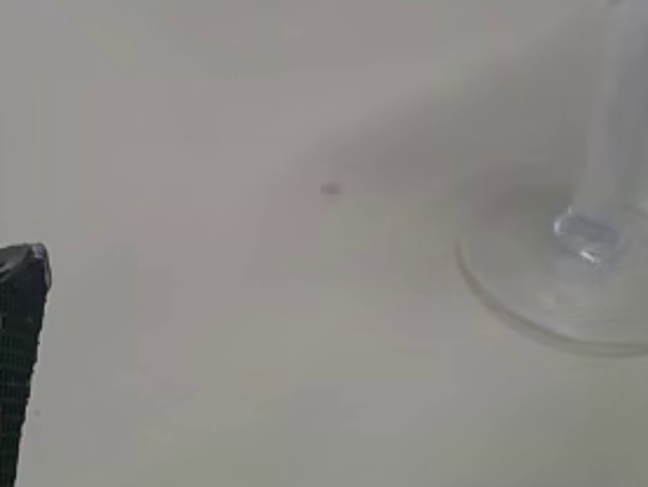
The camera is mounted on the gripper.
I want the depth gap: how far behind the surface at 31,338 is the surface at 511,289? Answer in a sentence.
Behind the surface at 31,338, at a greater camera distance, sits the surface at 511,289, by 16.9 cm.
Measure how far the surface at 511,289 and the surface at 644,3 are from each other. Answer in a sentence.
The surface at 644,3 lies at a distance from the surface at 511,289 of about 8.7 cm.
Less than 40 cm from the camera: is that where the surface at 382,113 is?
Yes
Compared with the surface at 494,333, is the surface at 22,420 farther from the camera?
No
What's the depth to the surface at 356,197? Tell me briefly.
The depth at the surface at 356,197 is 28.7 cm.
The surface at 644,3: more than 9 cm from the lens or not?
Yes
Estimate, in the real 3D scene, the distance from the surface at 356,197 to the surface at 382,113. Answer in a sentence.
The segment joining the surface at 356,197 and the surface at 382,113 has a length of 4.9 cm.
